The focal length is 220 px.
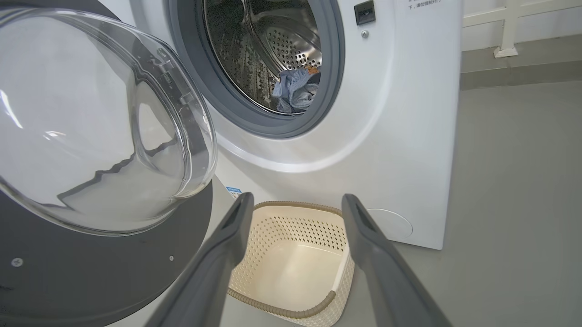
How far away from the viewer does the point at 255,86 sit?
60.1 centimetres

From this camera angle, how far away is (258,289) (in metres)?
0.517

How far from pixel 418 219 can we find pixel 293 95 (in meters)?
0.320

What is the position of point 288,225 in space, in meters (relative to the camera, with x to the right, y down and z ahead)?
(-0.007, 0.153, 0.552)

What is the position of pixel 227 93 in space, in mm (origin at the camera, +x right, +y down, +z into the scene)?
(-136, -150, 473)

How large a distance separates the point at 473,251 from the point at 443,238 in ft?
0.242

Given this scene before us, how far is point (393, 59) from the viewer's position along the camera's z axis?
0.248 m

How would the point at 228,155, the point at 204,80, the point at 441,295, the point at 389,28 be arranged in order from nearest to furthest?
the point at 389,28 < the point at 441,295 < the point at 204,80 < the point at 228,155

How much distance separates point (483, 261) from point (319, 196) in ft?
1.023

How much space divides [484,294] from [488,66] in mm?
762

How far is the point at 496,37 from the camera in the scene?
747mm

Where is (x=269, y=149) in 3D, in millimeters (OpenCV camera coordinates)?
(-47, -30, 480)

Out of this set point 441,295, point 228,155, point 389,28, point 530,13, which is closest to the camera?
point 389,28

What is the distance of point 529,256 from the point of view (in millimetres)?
356

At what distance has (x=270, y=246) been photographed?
22.92 inches

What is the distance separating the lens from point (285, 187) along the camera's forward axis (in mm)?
515

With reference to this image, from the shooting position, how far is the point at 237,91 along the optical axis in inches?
19.45

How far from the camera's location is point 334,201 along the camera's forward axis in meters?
0.463

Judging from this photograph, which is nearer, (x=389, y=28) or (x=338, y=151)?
(x=389, y=28)

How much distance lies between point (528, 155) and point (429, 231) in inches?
14.56

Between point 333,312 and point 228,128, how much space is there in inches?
15.92

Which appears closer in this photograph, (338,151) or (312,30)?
(338,151)

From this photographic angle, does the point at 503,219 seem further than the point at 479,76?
No
